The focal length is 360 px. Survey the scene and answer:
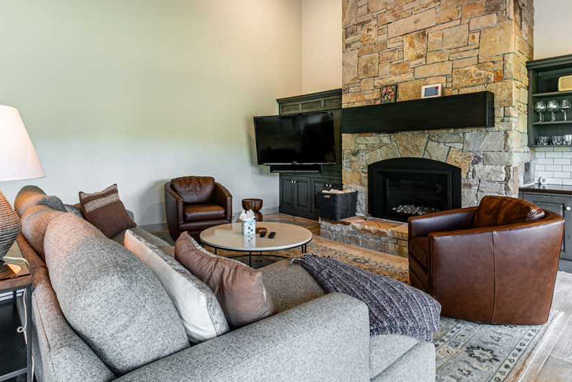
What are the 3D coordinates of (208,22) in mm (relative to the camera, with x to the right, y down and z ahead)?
(-1221, -2651, 5522)

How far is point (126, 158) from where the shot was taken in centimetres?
489

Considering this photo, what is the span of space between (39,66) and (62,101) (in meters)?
0.45

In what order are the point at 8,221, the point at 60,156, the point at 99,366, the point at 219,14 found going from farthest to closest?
the point at 219,14 → the point at 60,156 → the point at 8,221 → the point at 99,366

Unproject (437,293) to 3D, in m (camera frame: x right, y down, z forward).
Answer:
(1.01, 0.69, 2.43)

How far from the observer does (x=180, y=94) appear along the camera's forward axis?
5313 millimetres

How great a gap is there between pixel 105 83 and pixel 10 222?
391 centimetres

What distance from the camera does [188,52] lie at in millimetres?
5346

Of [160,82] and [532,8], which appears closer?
[532,8]

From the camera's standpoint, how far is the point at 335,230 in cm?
470

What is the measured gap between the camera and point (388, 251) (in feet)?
13.6

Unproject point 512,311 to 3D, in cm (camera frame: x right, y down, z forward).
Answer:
(148, 79, 239)

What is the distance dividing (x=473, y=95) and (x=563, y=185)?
1.42 meters

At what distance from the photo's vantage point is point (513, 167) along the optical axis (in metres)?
3.60

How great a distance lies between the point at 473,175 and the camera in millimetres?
3878

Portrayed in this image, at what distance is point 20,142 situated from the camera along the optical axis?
1.29m

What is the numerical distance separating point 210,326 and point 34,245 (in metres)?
1.12

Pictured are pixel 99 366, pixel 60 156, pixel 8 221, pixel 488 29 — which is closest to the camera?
pixel 99 366

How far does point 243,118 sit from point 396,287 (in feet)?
15.7

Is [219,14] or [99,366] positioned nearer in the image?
[99,366]

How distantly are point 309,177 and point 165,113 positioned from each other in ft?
8.38

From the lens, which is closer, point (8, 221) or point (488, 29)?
point (8, 221)

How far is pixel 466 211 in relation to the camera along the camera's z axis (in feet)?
10.1
